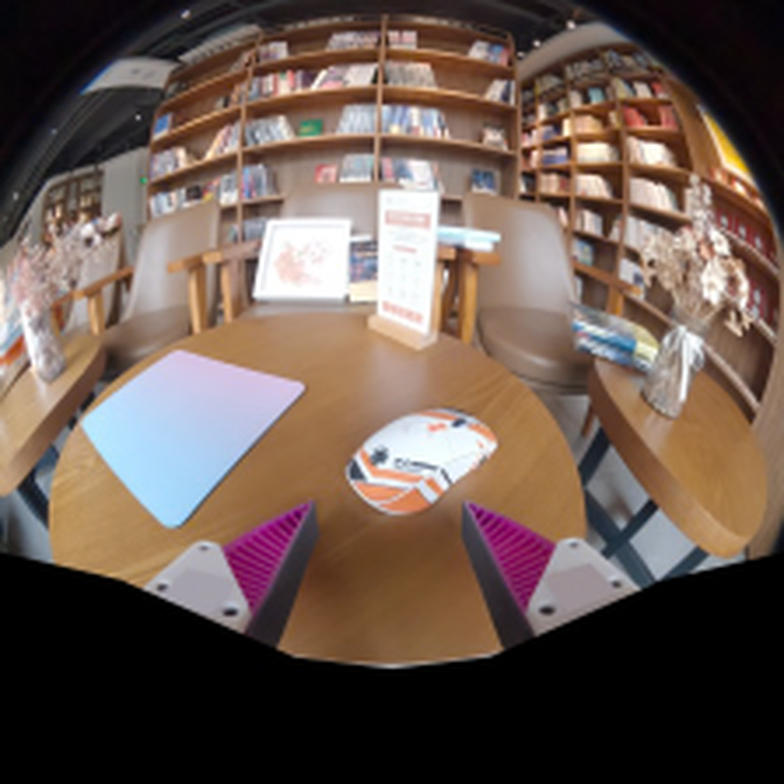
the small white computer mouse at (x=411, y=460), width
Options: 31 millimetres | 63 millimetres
63 millimetres
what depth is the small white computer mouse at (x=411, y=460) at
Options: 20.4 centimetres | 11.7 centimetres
20.4 centimetres
